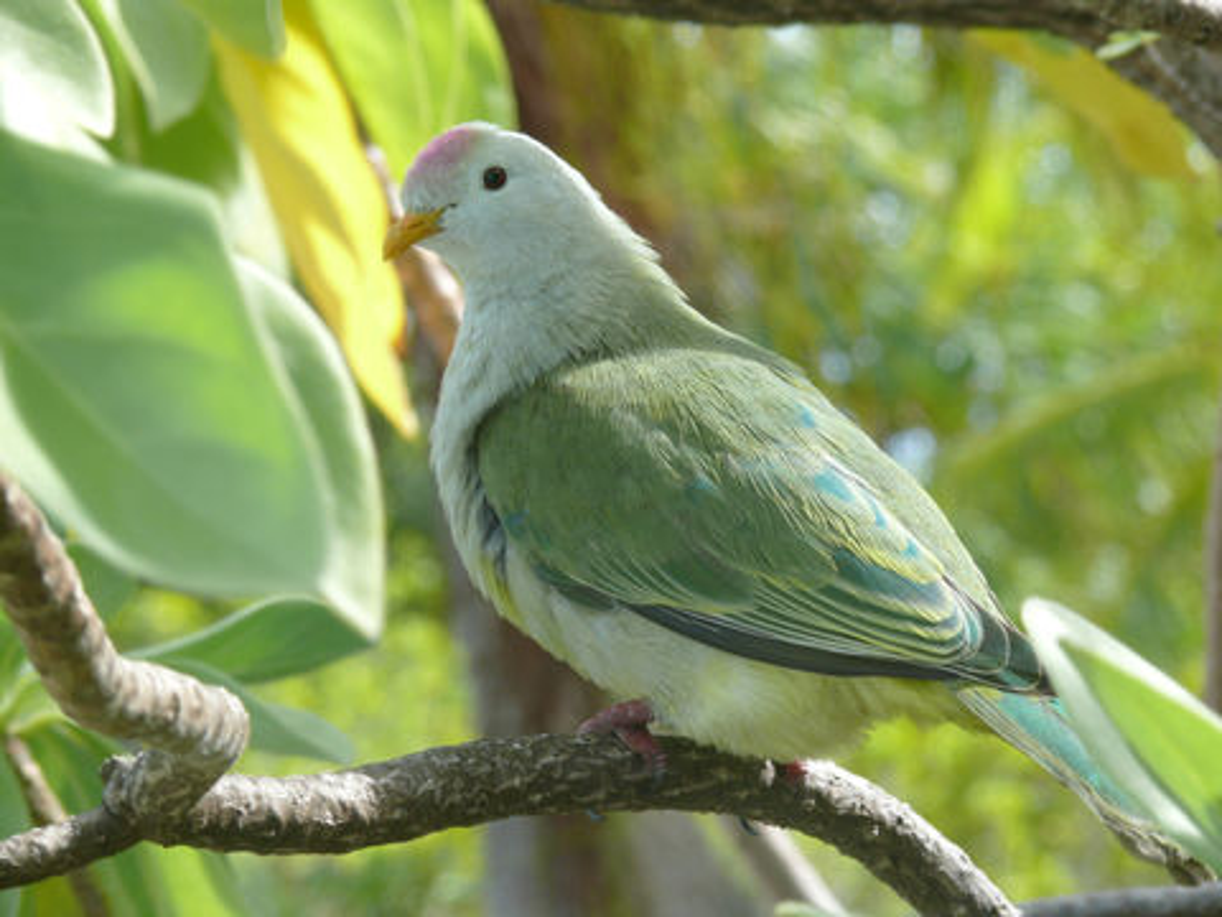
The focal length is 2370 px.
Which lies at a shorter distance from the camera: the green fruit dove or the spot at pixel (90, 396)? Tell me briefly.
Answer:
The spot at pixel (90, 396) is in front.
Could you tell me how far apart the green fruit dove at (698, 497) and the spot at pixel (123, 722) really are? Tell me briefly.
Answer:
The distance is about 18.6 cm.
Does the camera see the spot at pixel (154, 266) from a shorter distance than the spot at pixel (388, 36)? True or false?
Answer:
True
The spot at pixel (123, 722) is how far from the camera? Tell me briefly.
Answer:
It's 29.7 cm away.
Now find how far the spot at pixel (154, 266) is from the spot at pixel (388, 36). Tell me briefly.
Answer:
Approximately 14.1 cm.
